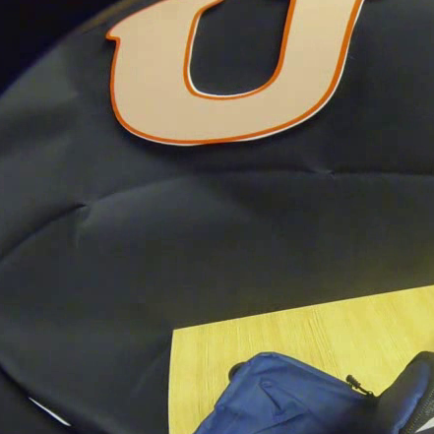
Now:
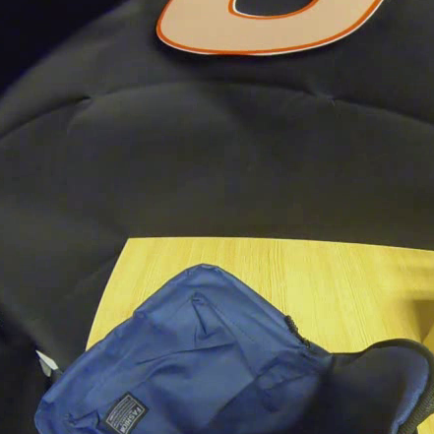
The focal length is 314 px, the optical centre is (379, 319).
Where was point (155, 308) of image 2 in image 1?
[233, 399]
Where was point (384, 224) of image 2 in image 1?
[407, 270]
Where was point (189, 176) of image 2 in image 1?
[216, 266]
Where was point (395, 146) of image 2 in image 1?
[400, 202]
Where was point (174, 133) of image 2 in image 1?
[189, 230]
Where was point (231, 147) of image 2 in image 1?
[249, 233]
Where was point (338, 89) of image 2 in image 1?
[333, 162]
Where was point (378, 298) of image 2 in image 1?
[419, 343]
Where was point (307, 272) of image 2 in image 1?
[349, 329]
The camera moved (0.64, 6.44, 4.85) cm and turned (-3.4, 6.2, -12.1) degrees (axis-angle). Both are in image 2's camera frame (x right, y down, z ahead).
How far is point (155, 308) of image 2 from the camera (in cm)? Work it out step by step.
Same point in image 1: (233, 399)
Lens distortion: too large to triangulate
Depth ~ 28.4 cm
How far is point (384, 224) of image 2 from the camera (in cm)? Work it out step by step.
Same point in image 1: (407, 270)
Lens distortion: too large to triangulate
Depth ~ 58.3 cm
